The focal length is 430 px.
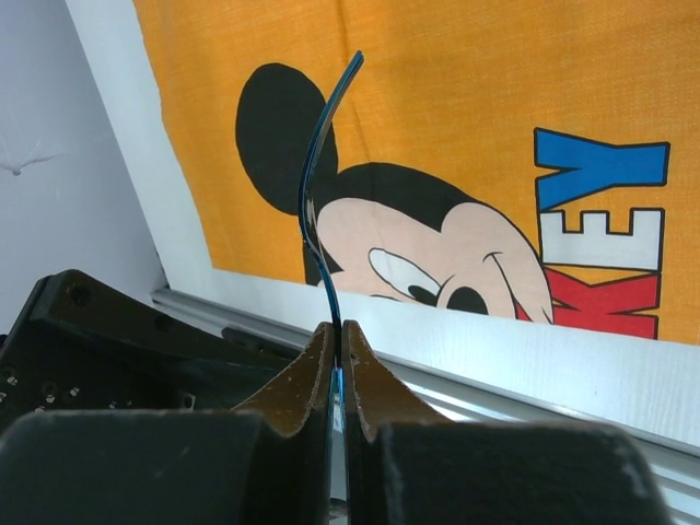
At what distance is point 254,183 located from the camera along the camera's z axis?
1.536ft

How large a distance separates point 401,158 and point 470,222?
76 mm

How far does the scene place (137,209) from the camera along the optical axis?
0.716 metres

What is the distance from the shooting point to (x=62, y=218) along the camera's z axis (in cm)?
63.2

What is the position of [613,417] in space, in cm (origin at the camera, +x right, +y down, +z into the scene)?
(21.0, 12.0, 33.8)

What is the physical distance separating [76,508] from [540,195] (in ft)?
1.027

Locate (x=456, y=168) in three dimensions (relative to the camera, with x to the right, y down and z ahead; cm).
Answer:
(8.1, -7.4, 32.4)

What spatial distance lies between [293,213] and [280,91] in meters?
0.122

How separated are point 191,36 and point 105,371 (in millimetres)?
374

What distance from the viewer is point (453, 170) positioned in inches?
12.84

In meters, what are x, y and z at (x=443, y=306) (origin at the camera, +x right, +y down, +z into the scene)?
(0.085, 0.037, 0.390)

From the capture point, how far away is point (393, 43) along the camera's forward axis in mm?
309

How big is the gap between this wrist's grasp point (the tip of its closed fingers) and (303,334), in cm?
40.5

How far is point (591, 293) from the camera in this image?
30.4 cm

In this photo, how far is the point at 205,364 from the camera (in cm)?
17.8

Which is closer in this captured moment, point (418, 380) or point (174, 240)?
point (418, 380)

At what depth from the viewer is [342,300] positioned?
0.467 metres

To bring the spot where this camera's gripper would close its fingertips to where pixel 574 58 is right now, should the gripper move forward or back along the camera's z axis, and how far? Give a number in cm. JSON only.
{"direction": "forward", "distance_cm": 10.0}

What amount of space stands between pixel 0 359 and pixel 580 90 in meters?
0.312

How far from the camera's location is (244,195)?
19.18 inches

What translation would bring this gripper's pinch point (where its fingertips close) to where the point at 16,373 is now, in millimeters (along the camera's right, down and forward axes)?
(-113, 17, -1)

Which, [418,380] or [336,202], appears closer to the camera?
[336,202]

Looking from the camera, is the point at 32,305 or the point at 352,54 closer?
the point at 32,305

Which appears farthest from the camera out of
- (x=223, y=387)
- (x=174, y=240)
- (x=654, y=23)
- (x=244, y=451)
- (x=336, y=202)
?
(x=174, y=240)

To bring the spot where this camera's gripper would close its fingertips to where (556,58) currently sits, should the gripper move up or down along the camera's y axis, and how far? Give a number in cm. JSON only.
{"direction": "up", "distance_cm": 14.5}

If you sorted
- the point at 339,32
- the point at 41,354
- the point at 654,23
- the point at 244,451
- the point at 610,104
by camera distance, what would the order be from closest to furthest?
the point at 244,451 → the point at 41,354 → the point at 654,23 → the point at 610,104 → the point at 339,32

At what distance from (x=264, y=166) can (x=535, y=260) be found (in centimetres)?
28.0
